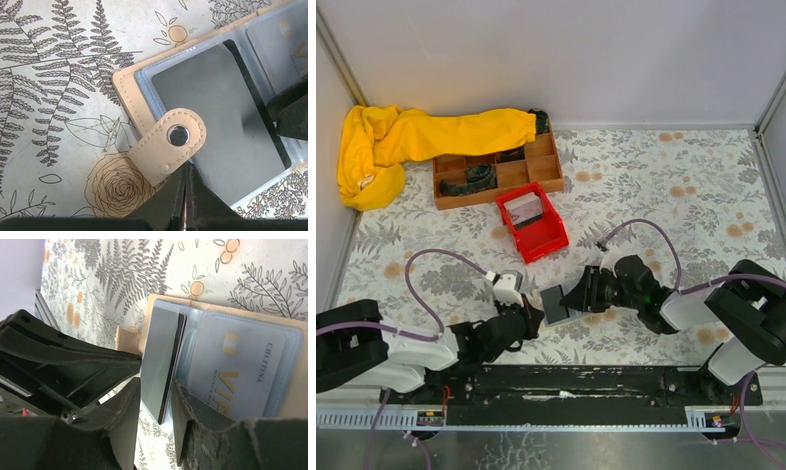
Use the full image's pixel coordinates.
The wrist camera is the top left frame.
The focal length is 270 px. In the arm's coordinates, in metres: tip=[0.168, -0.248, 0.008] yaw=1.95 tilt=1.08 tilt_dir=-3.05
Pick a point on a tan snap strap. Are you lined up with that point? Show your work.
Tan snap strap: pixel (168, 145)
Where the gripper would land if it went straight down: (181, 170)
Error right in the image ≈ -0.019 m
Error up in the image ≈ 0.011 m
Image right, in the arm's axes = (cos(yaw), sin(yaw)) = (cos(1.95), sin(1.95)) = (-0.370, 0.929)
Image up, in the arm's axes = (-sin(yaw), cos(yaw)) = (-0.929, -0.370)
Move = error right × image right + error up × image up = -0.019 × (-0.370, 0.929) + 0.011 × (-0.929, -0.370) = (-0.003, -0.022) m
Target = tip + move = (0.168, -0.248) + (-0.003, -0.022) = (0.165, -0.270) m
Distance to move = √((-0.003)² + (-0.022)²) = 0.022 m
Lined up (within 0.02 m)? 0.022 ≥ 0.02, so no
